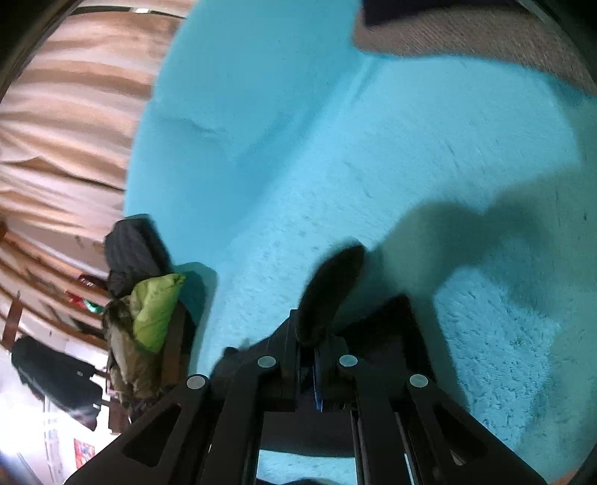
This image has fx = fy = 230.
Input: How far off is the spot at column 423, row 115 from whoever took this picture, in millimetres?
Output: 201
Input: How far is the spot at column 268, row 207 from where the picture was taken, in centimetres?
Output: 53.6
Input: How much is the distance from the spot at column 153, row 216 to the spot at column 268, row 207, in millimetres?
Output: 448
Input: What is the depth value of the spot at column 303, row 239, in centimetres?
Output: 33.8
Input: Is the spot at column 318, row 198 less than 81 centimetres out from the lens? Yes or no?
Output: Yes
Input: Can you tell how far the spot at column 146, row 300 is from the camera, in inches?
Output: 28.3
